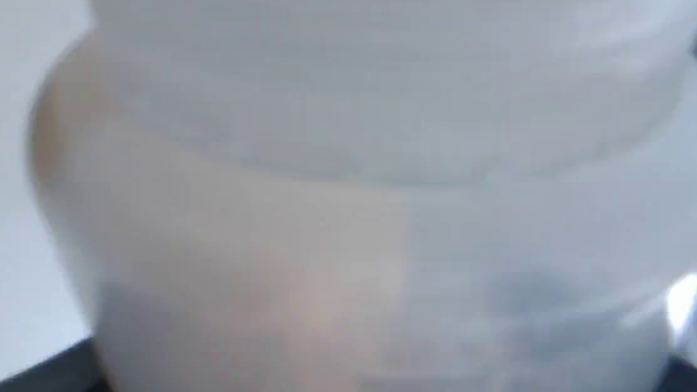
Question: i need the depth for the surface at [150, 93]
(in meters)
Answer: About 0.29 meters from the camera.

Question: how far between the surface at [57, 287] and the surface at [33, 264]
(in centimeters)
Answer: I get 2 centimeters.

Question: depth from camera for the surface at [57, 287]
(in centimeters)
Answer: The depth is 29 centimeters.

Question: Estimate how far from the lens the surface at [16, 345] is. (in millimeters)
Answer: 276 millimeters, roughly.

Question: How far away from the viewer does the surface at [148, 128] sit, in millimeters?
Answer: 289 millimeters.

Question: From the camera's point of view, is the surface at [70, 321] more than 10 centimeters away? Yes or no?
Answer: yes

